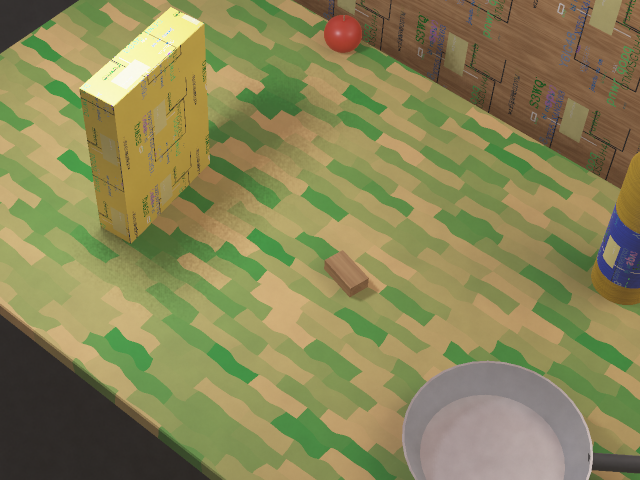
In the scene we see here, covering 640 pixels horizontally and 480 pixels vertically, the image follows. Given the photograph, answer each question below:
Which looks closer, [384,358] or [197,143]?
[384,358]

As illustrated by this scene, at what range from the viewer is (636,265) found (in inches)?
65.79

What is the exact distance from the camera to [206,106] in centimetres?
177.7

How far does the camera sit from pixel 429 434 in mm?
1595

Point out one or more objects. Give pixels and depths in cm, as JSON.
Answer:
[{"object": "block", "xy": [346, 273], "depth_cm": 173.0}]

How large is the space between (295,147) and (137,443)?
0.873 meters

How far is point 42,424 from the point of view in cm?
251.0

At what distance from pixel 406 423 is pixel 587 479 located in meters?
0.232

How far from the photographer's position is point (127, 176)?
167.0 centimetres

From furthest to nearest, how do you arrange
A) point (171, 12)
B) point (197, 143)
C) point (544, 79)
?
point (544, 79), point (197, 143), point (171, 12)

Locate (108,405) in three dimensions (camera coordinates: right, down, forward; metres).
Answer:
(-0.436, 0.341, 2.544)

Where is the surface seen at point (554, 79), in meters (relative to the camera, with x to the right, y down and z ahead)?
(0.414, -0.283, 2.178)

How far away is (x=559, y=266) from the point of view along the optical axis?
5.842ft

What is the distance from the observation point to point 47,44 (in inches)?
79.66

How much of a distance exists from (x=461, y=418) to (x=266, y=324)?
29.6 centimetres

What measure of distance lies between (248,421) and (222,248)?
28.8 cm

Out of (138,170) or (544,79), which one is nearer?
(138,170)

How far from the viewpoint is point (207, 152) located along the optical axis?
6.071ft
